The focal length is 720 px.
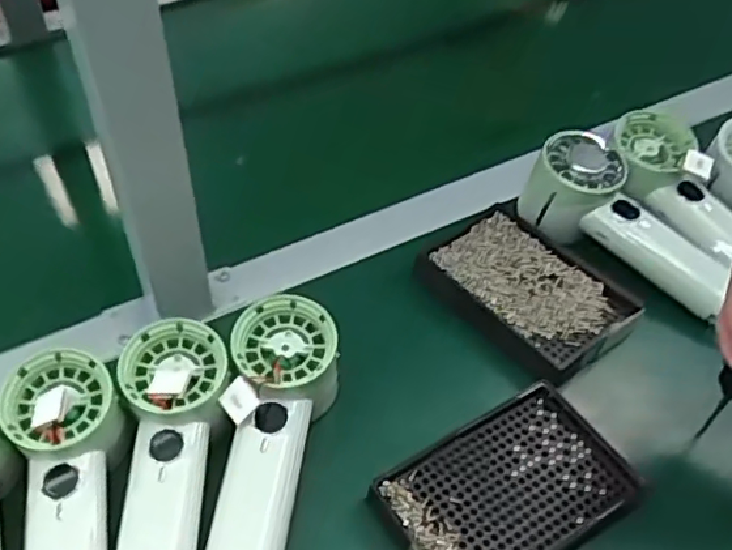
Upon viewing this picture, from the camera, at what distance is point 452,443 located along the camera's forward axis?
1.456 ft

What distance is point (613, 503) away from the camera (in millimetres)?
419

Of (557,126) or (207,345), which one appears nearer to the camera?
(207,345)

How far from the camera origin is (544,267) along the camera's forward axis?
53.7 centimetres

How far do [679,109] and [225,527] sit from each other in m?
0.55

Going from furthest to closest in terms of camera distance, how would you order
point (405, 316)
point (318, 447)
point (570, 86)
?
1. point (570, 86)
2. point (405, 316)
3. point (318, 447)

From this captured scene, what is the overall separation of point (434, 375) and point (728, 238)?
0.24 meters

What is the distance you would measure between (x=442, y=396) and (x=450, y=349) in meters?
0.03

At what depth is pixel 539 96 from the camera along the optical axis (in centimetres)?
154.1

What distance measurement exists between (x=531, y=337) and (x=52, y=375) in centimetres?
30.9

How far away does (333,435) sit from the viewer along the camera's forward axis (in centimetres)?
46.3

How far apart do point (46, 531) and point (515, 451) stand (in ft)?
0.90

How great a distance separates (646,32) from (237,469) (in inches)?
48.49

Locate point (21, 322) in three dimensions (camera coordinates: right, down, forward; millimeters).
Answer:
(-393, 54, 804)

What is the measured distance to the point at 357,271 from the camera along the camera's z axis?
551 millimetres

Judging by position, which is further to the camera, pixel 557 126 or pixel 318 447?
pixel 557 126

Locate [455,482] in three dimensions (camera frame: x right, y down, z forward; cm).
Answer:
(5.3, 12.4, 42.7)

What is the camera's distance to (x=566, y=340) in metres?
0.50

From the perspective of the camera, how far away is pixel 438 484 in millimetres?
425

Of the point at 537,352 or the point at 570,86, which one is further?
the point at 570,86

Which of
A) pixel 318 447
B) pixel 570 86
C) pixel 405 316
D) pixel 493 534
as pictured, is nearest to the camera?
pixel 493 534

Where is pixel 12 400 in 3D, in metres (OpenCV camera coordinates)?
(-0.207, 0.073, 0.408)

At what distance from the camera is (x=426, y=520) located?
1.337 feet
